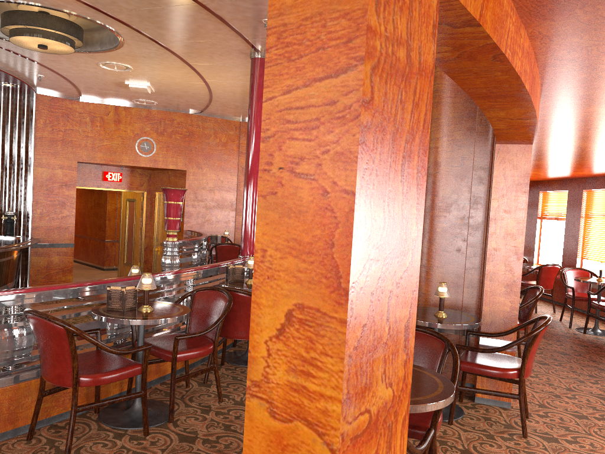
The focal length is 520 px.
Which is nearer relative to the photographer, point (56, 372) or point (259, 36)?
point (56, 372)

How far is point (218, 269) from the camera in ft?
16.4

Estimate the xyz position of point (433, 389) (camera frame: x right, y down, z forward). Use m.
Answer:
(0.57, 0.67, 2.27)

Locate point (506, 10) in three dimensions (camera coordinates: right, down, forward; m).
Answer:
(0.70, -0.77, 1.81)

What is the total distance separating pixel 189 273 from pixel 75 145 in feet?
20.9

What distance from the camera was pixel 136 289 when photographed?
3522mm

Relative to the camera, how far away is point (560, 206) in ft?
31.6

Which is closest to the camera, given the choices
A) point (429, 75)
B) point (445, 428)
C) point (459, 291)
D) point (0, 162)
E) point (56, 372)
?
point (429, 75)

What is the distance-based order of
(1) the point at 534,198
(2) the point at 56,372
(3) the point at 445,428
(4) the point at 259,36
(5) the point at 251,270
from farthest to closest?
(1) the point at 534,198
(4) the point at 259,36
(5) the point at 251,270
(3) the point at 445,428
(2) the point at 56,372

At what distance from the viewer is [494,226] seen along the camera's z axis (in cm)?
410

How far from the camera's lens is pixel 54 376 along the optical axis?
2943 mm

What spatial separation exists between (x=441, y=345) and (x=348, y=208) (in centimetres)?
214

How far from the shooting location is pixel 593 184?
340 inches

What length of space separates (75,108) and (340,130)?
32.1ft

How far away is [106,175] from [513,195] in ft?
28.1

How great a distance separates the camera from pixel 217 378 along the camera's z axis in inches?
151

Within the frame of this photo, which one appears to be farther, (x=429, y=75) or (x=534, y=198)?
(x=534, y=198)

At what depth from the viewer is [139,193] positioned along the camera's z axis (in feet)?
37.3

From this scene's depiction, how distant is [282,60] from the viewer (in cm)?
116

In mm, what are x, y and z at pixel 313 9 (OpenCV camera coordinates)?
(23, -476, 1111)

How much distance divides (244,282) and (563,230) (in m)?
7.01

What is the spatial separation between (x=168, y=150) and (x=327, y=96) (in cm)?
959

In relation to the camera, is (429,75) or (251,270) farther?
(251,270)
